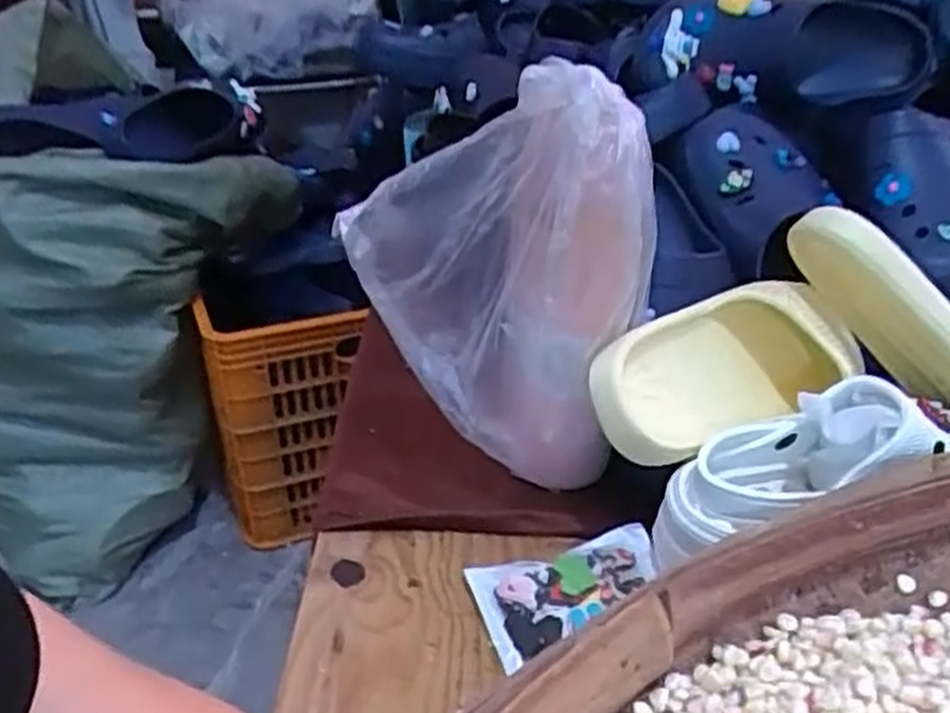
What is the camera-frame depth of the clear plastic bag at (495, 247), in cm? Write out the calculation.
Edge pixels: (546, 59), (546, 488)
Real span across the line of sight ≈ 26.4 cm
Apparent span = 488 - 59 = 429 px
Focal length ≈ 860 px
Distance from the camera = focal length · real span / apparent span = 860 · 26.4 / 429 = 52.9 cm
